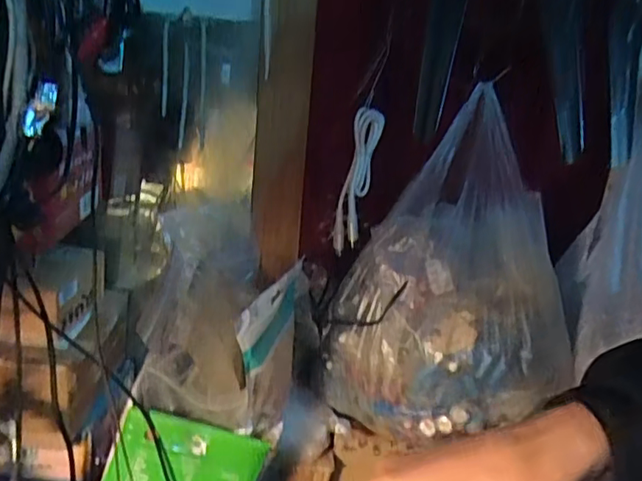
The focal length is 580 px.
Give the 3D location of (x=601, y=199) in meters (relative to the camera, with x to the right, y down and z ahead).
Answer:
(0.291, -0.042, 0.598)

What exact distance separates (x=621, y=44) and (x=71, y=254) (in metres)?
0.57

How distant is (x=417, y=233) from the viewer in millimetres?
520

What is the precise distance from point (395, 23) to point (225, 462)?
41.7 centimetres

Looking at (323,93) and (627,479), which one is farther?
(323,93)

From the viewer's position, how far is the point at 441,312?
500 millimetres

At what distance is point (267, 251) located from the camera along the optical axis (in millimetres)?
670

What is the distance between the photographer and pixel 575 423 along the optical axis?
0.30m

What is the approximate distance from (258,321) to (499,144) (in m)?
0.28

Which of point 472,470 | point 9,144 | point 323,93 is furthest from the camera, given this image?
point 323,93

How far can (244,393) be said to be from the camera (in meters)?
0.47

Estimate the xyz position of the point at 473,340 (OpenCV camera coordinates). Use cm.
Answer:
(12.9, 8.5, 49.1)

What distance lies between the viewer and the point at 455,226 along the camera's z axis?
1.738 feet

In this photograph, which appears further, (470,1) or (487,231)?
(487,231)

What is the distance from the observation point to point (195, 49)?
0.69 metres

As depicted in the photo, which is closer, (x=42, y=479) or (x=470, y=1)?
(x=470, y=1)

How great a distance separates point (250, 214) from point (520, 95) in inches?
12.28

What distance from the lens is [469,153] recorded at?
544 millimetres

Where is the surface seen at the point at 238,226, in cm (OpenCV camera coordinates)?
(-9.1, -1.6, 63.3)

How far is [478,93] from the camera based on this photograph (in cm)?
55.8

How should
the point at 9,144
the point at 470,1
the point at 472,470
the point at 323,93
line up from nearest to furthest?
the point at 472,470 → the point at 9,144 → the point at 470,1 → the point at 323,93

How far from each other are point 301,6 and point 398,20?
0.10 meters

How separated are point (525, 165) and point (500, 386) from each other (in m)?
0.25
